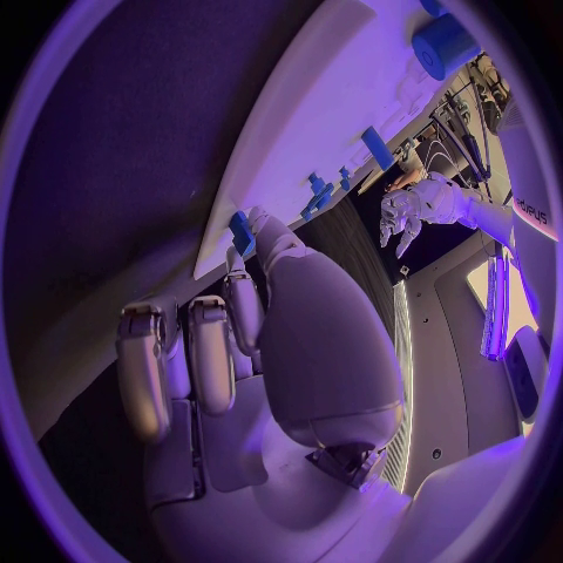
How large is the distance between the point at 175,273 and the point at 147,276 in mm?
39

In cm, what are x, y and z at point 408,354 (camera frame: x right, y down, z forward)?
(147.6, 65.8, 133.3)

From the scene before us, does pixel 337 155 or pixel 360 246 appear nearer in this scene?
pixel 337 155

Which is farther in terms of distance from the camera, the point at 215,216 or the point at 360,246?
the point at 360,246

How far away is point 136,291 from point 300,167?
15.7 cm

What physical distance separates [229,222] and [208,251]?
0.120ft

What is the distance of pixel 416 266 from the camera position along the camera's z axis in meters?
2.328

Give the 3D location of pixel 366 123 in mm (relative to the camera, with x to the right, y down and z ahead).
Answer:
(78, -109, 98)

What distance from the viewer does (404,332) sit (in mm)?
1624

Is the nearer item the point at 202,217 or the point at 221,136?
the point at 221,136

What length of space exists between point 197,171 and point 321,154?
0.310 ft

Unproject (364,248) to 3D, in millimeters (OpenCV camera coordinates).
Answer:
(1268, -385, 2072)

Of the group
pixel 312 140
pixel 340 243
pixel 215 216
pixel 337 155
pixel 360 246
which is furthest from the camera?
pixel 360 246

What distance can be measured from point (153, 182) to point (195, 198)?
3.3 centimetres

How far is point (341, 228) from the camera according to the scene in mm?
1698

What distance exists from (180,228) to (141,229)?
30 millimetres

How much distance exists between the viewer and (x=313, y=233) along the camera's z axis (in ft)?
3.829

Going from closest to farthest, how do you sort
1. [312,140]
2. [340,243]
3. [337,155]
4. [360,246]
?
[312,140] < [337,155] < [340,243] < [360,246]

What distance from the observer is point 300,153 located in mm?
87

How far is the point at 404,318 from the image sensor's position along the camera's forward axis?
1804mm

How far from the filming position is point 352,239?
1.823 meters

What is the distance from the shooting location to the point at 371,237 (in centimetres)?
268.2

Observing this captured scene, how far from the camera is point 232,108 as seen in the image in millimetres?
51
